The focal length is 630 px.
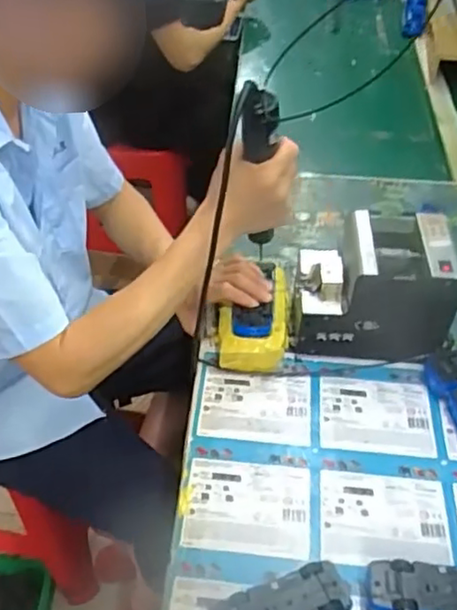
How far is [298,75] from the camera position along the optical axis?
1.36 m

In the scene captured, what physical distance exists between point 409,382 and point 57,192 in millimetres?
546

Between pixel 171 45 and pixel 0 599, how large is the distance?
120.0 cm

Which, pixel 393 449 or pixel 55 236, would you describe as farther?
pixel 55 236

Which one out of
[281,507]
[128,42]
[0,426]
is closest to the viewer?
[281,507]

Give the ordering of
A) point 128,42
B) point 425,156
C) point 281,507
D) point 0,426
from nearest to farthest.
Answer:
point 281,507 < point 128,42 < point 0,426 < point 425,156

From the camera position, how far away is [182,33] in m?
1.34

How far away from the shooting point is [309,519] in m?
0.66

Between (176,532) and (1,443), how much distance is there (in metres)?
0.33

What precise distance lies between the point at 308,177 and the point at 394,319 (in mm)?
426

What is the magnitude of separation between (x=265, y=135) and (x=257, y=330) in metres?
0.23

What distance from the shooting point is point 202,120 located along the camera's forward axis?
1744 millimetres

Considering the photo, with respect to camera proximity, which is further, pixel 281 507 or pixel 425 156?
pixel 425 156

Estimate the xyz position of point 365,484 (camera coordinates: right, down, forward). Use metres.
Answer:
(0.151, 0.197, 0.689)

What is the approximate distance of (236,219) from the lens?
710 mm

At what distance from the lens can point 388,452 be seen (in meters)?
0.72

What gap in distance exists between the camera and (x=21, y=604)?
1225 mm

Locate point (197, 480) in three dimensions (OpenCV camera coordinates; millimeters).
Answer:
(-34, 194, 686)

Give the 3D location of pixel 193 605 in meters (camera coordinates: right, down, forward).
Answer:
(-0.034, 0.288, 0.587)

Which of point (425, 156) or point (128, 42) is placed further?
point (425, 156)

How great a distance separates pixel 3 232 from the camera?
67.5 centimetres

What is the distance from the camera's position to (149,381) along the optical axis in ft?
3.71

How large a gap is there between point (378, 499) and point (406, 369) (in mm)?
194
